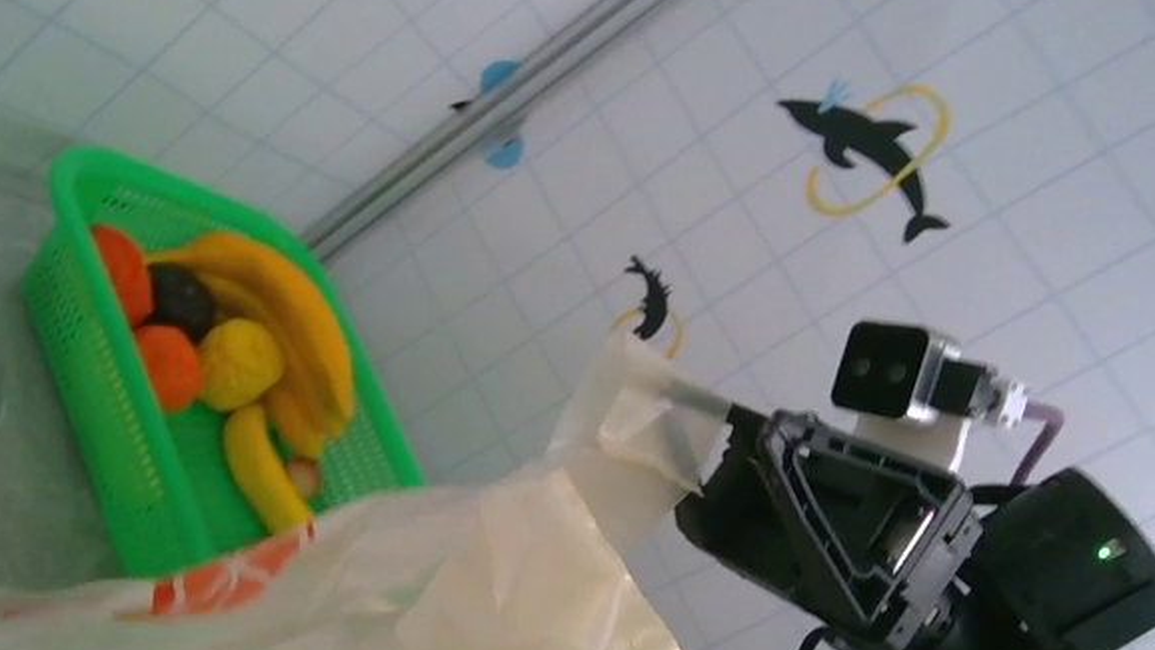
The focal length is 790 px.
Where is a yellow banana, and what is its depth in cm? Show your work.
Location: (258, 471)
Edges: (236, 483), (281, 462)
Span in the image = sqrt((281 - 236)^2 + (483 - 462)^2) = 50 px
Actual span: about 3.7 cm
Depth = focal length * actual span / span in the image = 790 * 3.7 / 50 = 58.5 cm
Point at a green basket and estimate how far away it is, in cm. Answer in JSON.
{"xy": [178, 513], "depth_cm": 42.2}
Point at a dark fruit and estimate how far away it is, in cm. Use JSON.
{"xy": [182, 301], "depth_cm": 57.7}
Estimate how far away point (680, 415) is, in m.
0.316
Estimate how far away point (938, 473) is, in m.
0.271
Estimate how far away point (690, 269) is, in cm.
76.4
